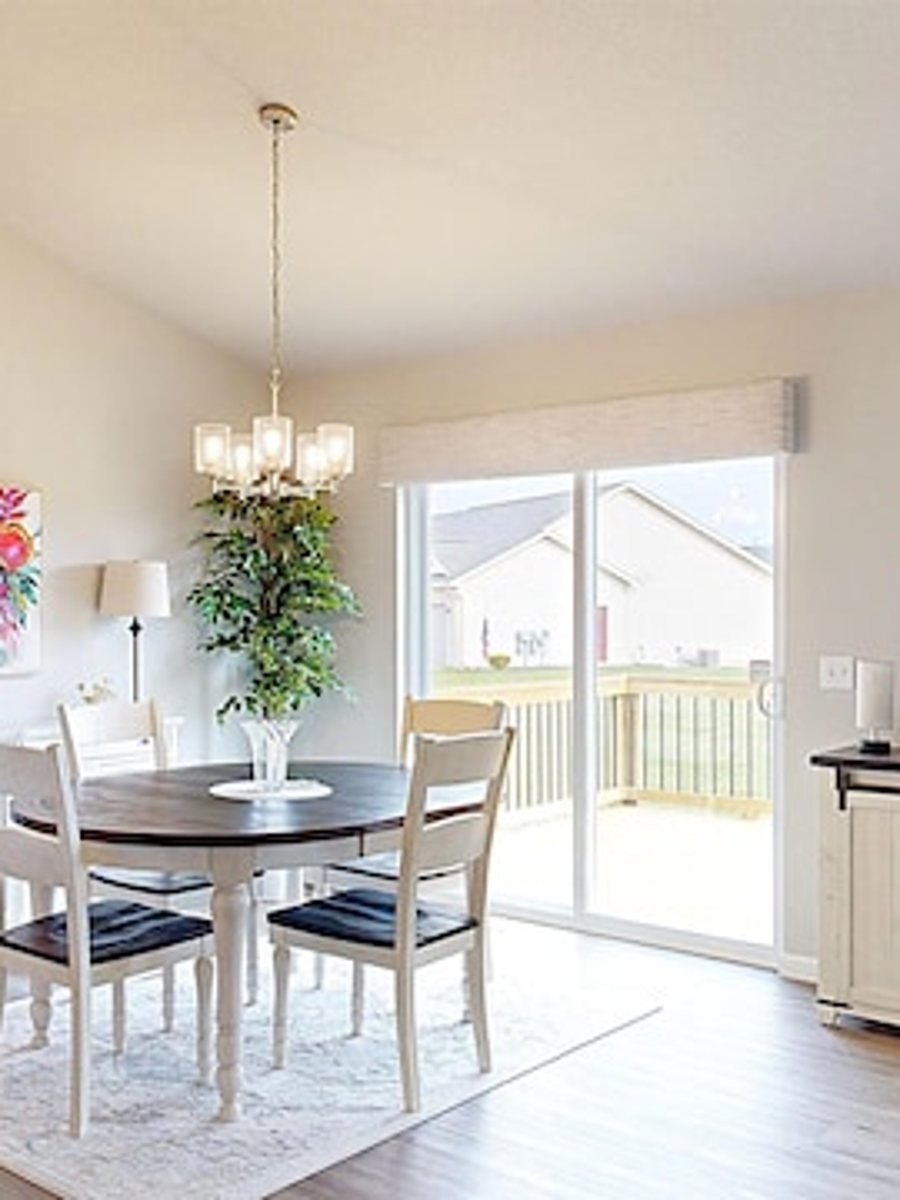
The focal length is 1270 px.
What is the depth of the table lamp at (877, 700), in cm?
415.6
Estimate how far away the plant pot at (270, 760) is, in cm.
377.1
